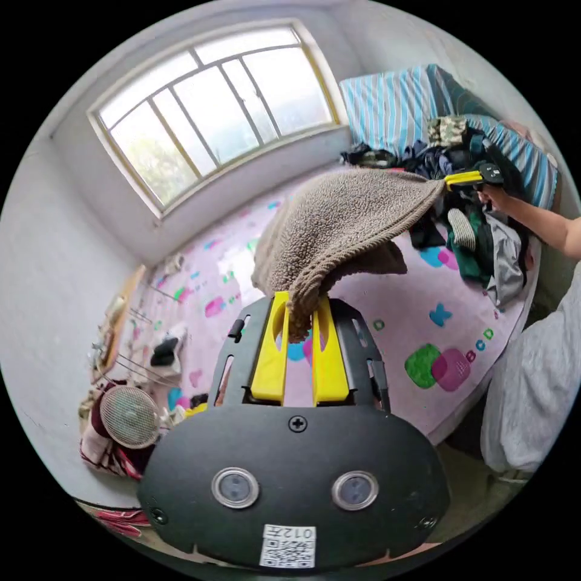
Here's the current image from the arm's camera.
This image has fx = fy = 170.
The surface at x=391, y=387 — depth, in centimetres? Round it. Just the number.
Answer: 45
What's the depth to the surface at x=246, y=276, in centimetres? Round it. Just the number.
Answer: 104
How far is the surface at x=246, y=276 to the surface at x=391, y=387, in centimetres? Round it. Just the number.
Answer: 95
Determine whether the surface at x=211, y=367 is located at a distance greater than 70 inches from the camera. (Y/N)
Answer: N
